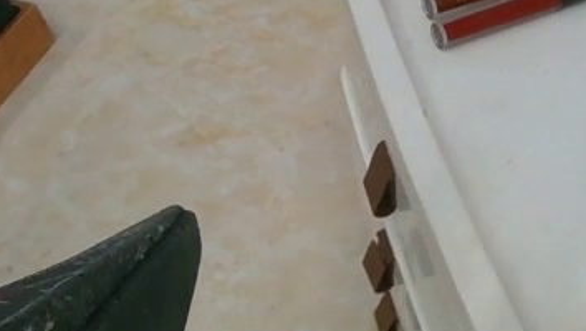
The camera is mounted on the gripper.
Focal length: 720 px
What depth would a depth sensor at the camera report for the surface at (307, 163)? 609 millimetres
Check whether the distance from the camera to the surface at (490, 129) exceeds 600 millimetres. No
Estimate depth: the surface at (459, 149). 297 millimetres
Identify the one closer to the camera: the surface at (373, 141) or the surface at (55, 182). The surface at (373, 141)
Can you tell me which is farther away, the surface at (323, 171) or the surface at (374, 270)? The surface at (323, 171)
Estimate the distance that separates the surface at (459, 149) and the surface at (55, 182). 424 millimetres
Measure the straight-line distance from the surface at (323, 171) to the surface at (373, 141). 212 millimetres
